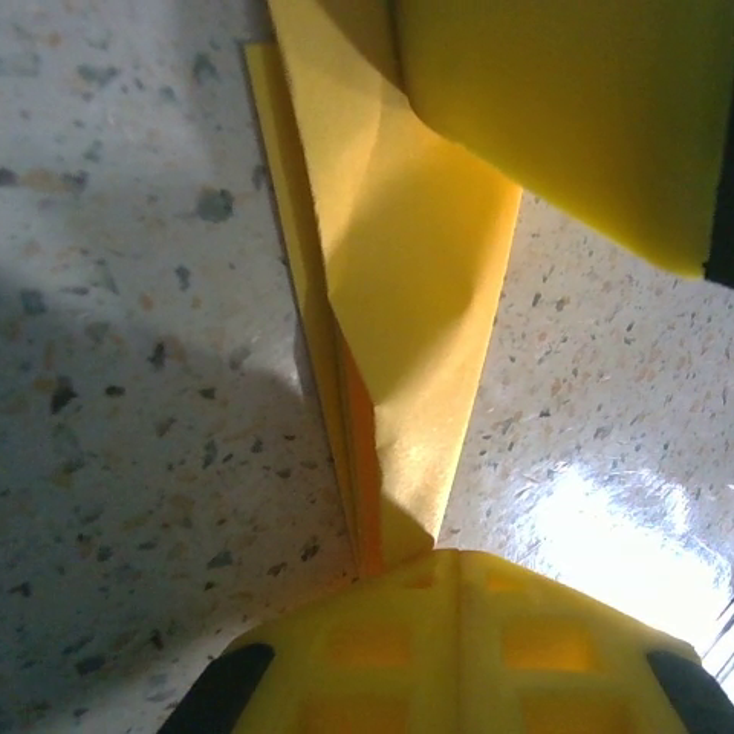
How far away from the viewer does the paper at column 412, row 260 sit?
7.3 cm
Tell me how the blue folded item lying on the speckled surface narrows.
The folded item is yellow rather than blue, and it narrows toward the bottom of the photo.
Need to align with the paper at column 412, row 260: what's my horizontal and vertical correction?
left: 0.6 cm, up: 5.1 cm
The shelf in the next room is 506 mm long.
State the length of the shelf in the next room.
The shelf in the next room is 506 mm long.
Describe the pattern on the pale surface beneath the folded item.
Scattered dark and tan speckles
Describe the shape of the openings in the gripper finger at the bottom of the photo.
The openings are roughly rectangular.
